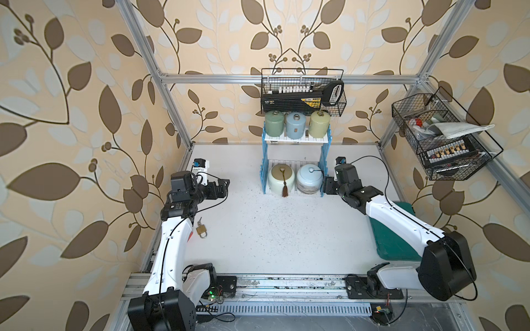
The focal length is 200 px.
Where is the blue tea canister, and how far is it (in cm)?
(295, 123), 81.0 cm
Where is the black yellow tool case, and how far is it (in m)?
(315, 101), 0.835 m
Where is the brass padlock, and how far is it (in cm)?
(201, 229), 89.3 cm
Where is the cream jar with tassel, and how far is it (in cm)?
(281, 176), 92.8 cm
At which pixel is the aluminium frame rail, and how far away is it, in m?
(159, 80), 0.932 m
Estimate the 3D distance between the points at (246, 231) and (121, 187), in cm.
50.6
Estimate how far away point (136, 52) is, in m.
0.819
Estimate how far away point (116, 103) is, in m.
0.709
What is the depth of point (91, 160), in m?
0.613
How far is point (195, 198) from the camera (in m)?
0.639
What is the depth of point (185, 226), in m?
0.511
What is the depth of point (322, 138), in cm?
87.0
